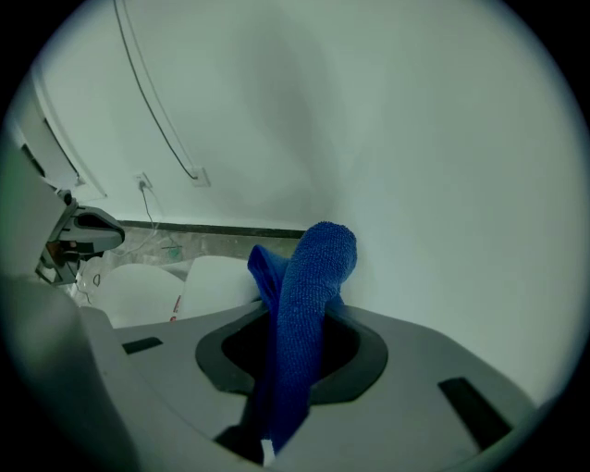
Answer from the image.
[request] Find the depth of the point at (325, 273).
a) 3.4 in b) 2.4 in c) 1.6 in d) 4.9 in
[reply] a) 3.4 in
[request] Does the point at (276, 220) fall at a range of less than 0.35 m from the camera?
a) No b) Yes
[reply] a) No
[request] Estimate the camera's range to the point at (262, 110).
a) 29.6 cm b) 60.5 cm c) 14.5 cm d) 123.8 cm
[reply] a) 29.6 cm
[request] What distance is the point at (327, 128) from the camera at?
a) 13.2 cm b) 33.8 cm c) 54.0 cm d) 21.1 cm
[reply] b) 33.8 cm
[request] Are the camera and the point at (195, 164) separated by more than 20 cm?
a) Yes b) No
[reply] a) Yes
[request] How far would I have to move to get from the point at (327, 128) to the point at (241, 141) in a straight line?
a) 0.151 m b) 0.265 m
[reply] b) 0.265 m
